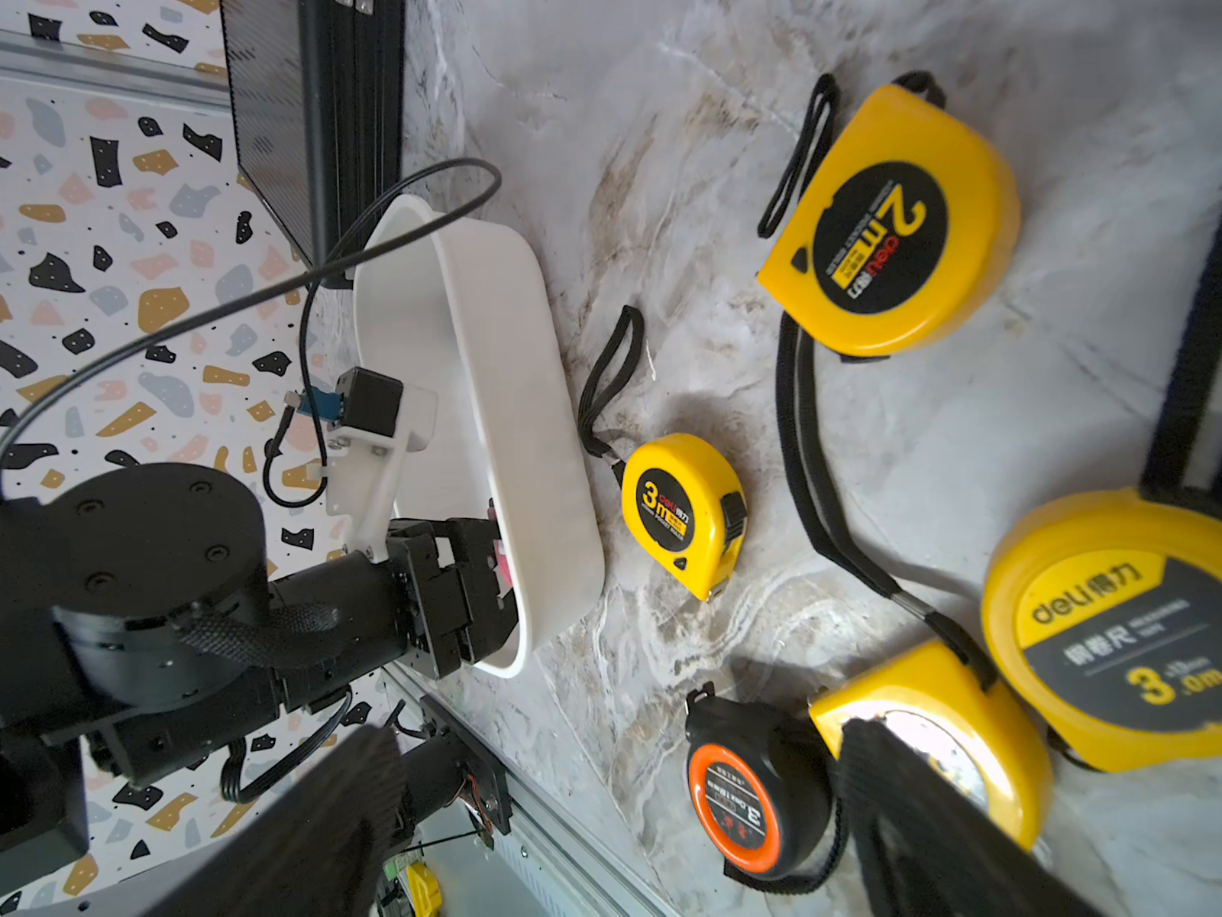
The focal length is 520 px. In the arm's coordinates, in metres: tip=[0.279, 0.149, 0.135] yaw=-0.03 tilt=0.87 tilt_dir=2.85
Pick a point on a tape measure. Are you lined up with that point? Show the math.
Tape measure: at (1165, 638)
Going straight down, the gripper lands at: (901, 554)
Error right in the picture ≈ 0.062 m
Error up in the picture ≈ 0.012 m, after correcting for the viewing angle (in raw pixels, the point is below the landing spot)
Picture right, in the arm's axes = (cos(yaw), sin(yaw)) = (cos(-0.03), sin(-0.03)) = (1.000, -0.030)
Picture up, in the arm's axes = (-sin(yaw), cos(yaw)) = (0.030, 1.000)
Move = error right × picture right + error up × picture up = 0.062 × (1.000, -0.030) + 0.012 × (0.030, 1.000) = (0.062, 0.010) m
Target = tip + move = (0.279, 0.149) + (0.062, 0.010) = (0.341, 0.159) m
Length of the move = √(0.062² + 0.010²) = 0.063 m
Lined up (within 0.02 m)? 0.063 ≥ 0.02, so no
